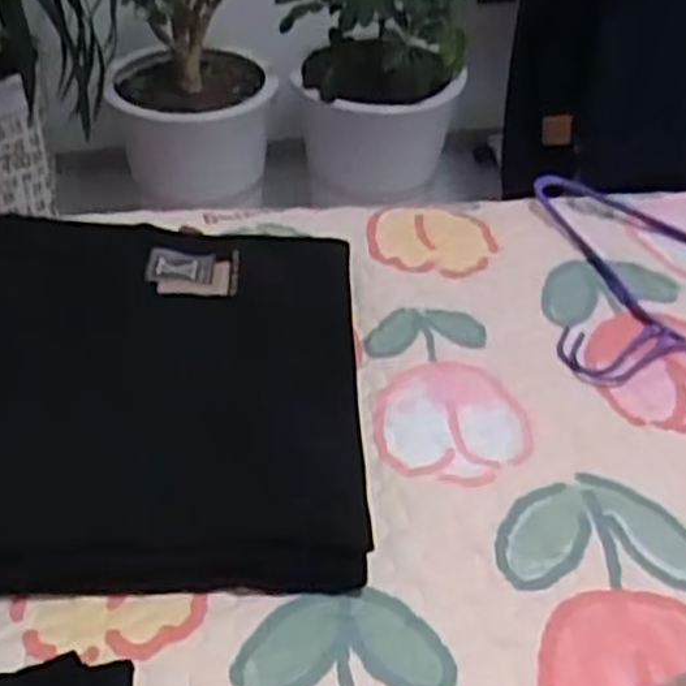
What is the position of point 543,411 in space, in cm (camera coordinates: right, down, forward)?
(15.5, 5.3, 68.8)

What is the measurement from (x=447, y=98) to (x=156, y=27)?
1.859 ft

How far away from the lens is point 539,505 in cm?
62.3

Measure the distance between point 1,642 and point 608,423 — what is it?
453 millimetres

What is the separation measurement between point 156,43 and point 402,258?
2.746 ft

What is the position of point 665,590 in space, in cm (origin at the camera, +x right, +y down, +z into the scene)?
(20.9, 16.0, 57.9)

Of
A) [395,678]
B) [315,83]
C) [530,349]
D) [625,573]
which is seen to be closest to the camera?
[395,678]

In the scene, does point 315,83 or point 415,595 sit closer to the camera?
point 415,595

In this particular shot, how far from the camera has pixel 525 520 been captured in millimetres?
614

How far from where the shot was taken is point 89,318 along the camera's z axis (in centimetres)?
69.5

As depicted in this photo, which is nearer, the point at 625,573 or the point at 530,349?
the point at 625,573

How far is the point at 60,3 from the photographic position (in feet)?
4.228

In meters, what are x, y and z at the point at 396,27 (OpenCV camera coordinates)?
(0.097, -0.573, 1.604)

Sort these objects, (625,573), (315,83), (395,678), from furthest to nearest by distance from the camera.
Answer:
(315,83) > (625,573) > (395,678)

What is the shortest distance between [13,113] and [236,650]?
106.0 cm

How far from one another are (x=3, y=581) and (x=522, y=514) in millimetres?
343

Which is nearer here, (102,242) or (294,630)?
(294,630)

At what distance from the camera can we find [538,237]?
2.888 feet

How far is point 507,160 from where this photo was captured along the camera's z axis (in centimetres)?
177.3

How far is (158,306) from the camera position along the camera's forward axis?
0.711 meters

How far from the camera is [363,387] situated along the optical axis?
691 millimetres

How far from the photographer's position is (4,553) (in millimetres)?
529

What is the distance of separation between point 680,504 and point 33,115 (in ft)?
3.786
